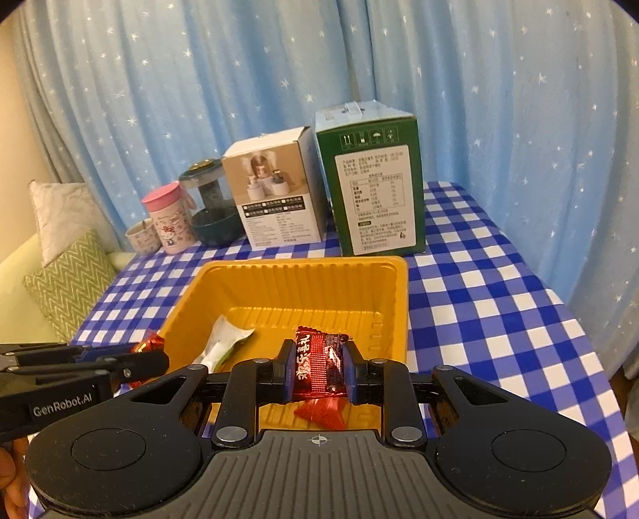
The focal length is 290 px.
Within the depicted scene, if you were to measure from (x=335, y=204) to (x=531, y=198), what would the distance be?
0.56 m

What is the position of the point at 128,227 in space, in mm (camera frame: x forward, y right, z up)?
(1141, -860, 220)

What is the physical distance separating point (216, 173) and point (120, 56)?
68.8cm

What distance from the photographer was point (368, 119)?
330 mm

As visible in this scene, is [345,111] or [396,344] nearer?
[396,344]

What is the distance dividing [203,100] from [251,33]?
0.740ft

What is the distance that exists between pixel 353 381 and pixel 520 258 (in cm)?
39.9

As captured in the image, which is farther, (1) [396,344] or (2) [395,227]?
(2) [395,227]

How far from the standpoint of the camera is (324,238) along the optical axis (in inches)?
20.62

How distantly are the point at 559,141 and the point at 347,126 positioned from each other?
1.824 feet

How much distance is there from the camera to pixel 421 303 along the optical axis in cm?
35.5

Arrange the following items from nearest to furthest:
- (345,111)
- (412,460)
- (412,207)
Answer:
(412,460) → (412,207) → (345,111)

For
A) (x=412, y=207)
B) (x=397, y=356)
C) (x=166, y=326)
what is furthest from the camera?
(x=412, y=207)

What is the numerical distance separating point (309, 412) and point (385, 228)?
266 millimetres

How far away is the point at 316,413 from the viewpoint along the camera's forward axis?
0.25 meters

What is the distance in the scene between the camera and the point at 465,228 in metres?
0.46

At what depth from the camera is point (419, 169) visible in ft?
1.16

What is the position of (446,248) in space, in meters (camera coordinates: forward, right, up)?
(0.428, 0.196, 0.043)

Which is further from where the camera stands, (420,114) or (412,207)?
(420,114)

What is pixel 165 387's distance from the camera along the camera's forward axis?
77mm

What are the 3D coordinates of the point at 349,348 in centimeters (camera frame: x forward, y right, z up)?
(12.2, 1.3, -3.0)

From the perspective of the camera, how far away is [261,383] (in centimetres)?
8.8

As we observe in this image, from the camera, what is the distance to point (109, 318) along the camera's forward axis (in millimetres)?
467
